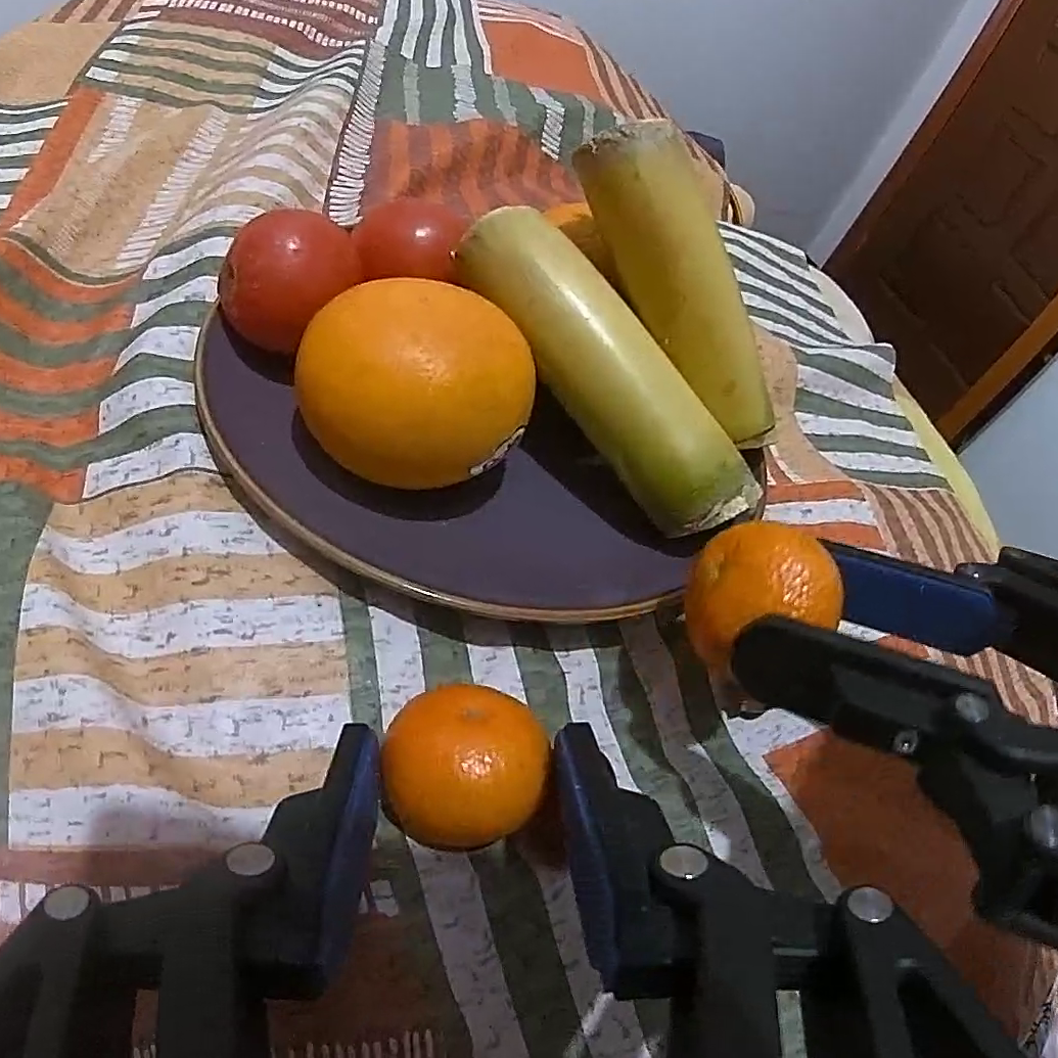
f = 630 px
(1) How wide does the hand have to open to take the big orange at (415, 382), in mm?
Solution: 60 millimetres, roughly.
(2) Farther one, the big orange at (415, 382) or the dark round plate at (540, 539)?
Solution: The dark round plate is the farther one.
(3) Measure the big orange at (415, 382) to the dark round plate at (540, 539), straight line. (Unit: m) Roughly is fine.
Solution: It comes to 0.06 metres.
